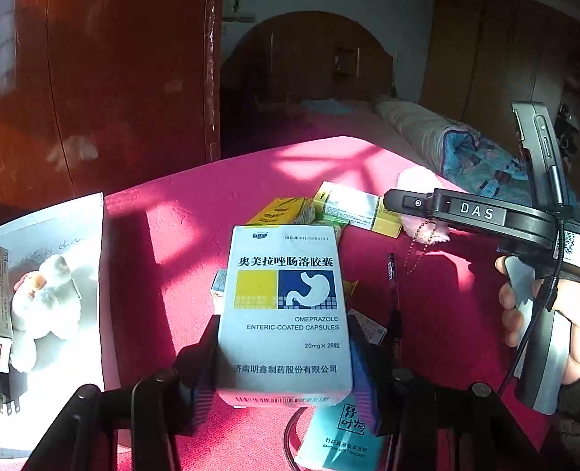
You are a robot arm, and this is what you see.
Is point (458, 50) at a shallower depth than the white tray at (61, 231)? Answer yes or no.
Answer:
no
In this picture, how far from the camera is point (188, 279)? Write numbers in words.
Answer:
twenty-six centimetres
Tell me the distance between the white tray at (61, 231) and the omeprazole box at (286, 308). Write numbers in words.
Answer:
thirty-five centimetres
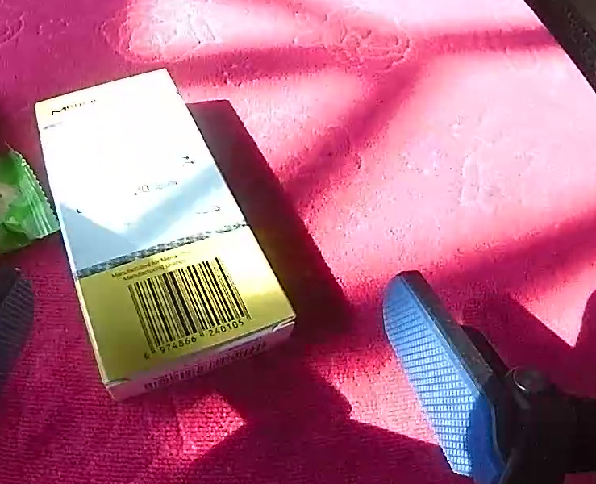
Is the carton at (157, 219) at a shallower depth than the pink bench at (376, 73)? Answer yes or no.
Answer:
yes
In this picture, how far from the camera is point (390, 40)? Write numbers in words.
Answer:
twenty-five centimetres
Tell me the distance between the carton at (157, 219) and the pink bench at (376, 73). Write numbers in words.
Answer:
fourteen centimetres
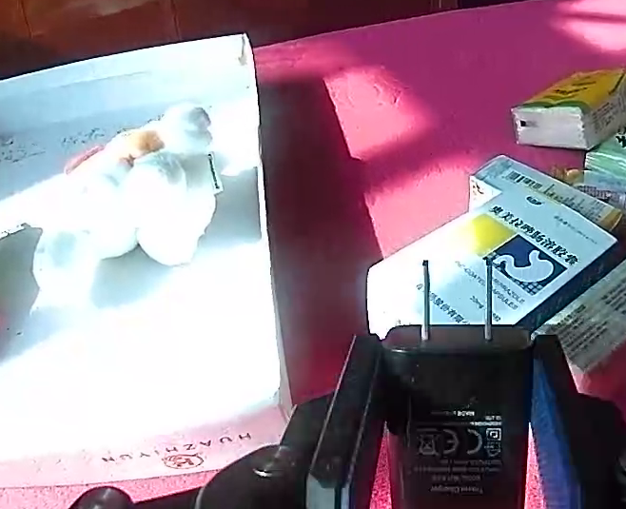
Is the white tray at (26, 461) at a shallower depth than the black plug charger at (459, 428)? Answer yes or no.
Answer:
no
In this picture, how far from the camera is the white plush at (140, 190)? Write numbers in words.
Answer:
twenty-five centimetres
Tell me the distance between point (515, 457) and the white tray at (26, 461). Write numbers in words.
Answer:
sixteen centimetres
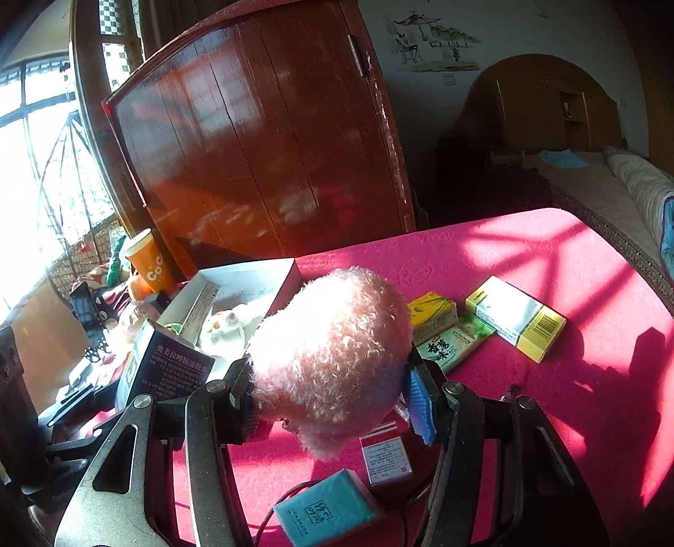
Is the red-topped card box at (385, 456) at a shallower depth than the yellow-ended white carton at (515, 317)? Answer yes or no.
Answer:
yes
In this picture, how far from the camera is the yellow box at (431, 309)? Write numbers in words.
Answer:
twenty-six centimetres
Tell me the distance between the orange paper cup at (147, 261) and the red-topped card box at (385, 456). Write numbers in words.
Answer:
fifty-seven centimetres
